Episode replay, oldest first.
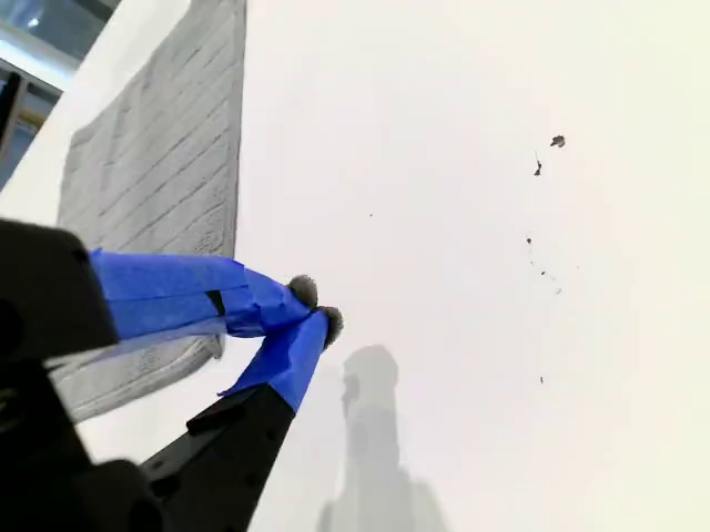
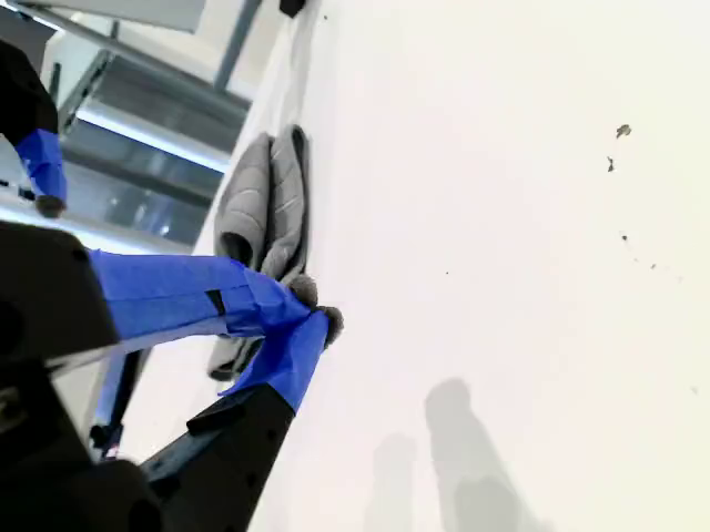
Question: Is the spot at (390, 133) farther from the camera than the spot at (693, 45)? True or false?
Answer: True.

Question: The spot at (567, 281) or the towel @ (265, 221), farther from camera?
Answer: The towel @ (265, 221).

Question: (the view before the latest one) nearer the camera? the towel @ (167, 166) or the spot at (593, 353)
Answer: The spot at (593, 353).

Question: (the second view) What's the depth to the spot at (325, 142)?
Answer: ~30.8 cm.

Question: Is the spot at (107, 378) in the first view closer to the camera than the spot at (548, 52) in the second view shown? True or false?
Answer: False.

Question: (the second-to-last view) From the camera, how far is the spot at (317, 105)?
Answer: ~21.6 cm.

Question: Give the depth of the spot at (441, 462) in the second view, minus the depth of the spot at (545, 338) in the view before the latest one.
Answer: 2.2 cm.

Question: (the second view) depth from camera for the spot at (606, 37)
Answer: ~13.7 cm.

